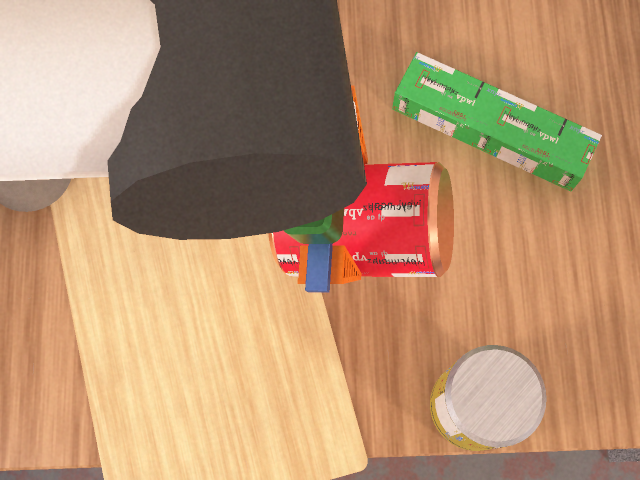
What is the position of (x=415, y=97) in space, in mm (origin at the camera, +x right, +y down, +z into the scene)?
(85, -127, 761)

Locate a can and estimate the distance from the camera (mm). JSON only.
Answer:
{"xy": [488, 399], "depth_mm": 620}

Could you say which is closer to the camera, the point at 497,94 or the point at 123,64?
the point at 123,64

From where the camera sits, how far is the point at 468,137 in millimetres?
775

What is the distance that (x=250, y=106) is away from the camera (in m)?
0.297

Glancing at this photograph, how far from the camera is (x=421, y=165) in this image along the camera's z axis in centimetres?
53.9

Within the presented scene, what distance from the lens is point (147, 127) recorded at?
0.997ft

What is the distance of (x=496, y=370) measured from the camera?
62.5 cm

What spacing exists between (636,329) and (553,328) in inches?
2.82

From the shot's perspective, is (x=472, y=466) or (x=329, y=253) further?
(x=472, y=466)

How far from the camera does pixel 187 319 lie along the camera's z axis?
2.453 ft

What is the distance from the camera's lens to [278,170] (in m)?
0.312

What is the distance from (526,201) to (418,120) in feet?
0.406

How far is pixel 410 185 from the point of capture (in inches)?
20.66

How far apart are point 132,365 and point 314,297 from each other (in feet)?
0.551

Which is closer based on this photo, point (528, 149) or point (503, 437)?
point (503, 437)

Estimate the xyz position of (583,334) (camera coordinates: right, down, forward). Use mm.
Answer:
(229, 82, 741)

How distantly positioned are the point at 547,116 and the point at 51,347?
0.481 meters
